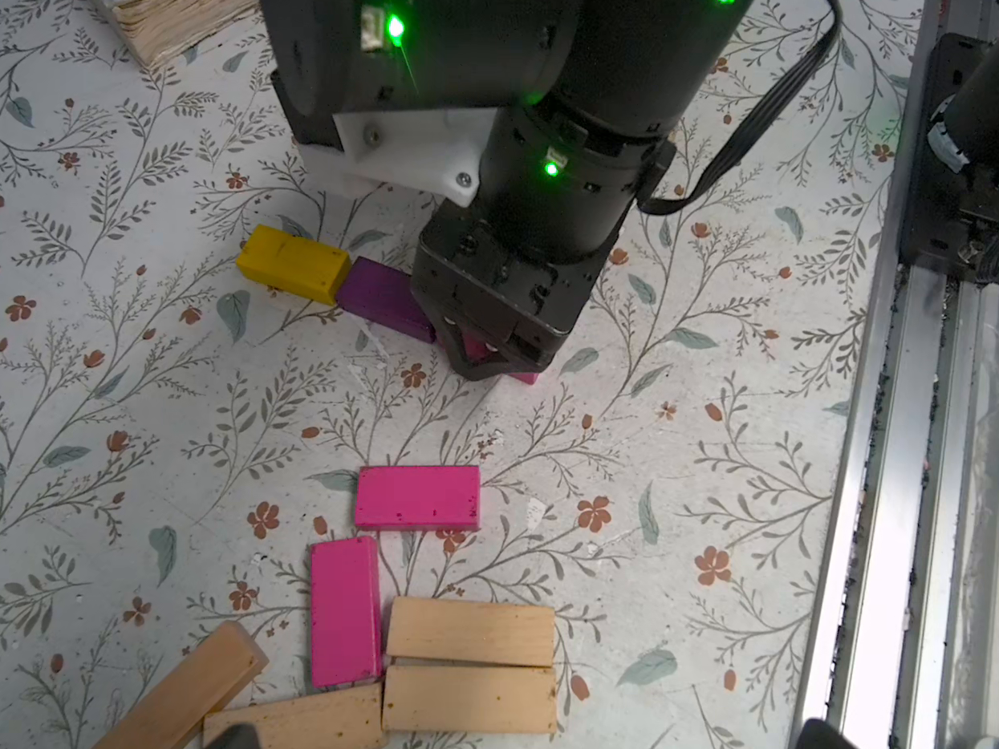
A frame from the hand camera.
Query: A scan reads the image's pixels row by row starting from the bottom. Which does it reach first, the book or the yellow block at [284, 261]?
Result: the yellow block
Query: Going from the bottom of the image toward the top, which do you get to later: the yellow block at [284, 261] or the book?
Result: the book
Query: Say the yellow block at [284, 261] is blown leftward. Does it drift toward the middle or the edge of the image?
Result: the edge
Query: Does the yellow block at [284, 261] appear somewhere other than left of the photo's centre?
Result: no
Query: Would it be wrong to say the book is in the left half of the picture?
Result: no
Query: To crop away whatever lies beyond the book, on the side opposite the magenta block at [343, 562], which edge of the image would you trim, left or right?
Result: left
